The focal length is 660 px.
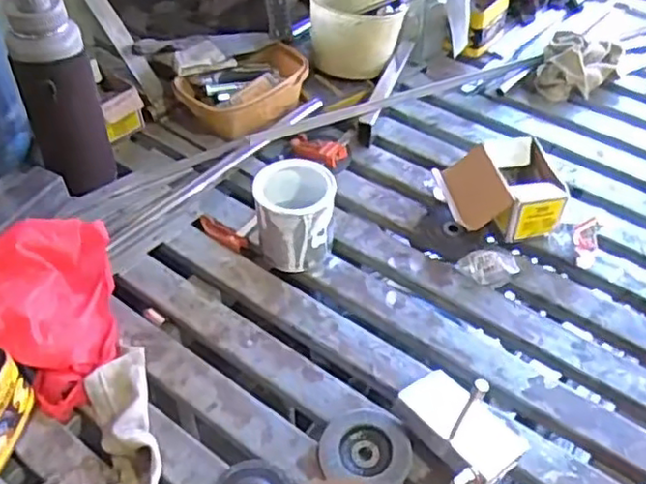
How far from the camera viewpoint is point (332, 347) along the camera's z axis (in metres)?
0.78

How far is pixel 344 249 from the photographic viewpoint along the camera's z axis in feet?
2.93

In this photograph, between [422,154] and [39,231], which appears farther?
[422,154]

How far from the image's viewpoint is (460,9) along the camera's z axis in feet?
3.75

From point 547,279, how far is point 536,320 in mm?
70

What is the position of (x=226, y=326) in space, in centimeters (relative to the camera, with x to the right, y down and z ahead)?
(-11.7, 10.3, 80.3)

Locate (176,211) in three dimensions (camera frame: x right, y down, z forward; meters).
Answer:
(-0.206, -0.043, 0.930)

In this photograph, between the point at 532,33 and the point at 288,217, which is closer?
the point at 288,217

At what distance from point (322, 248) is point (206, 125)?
307 mm

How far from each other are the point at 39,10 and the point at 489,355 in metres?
0.66

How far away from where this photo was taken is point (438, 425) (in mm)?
674

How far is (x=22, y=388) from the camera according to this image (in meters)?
0.69

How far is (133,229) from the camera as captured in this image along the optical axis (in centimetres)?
90.1

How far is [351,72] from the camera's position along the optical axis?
109.5 cm

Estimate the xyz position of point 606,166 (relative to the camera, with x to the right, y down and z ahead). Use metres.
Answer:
(0.437, -0.115, 1.018)

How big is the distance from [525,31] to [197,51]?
0.65 m

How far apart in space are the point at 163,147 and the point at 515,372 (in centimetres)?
62.4

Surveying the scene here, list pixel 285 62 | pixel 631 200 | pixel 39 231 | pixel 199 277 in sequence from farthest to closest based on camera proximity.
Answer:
pixel 285 62 > pixel 631 200 > pixel 199 277 > pixel 39 231

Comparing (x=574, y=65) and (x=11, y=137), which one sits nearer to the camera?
(x=11, y=137)

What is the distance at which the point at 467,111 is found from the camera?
111.1 centimetres

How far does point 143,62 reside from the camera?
1.01 m

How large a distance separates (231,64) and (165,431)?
593mm

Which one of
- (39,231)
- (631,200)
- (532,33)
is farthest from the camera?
(532,33)
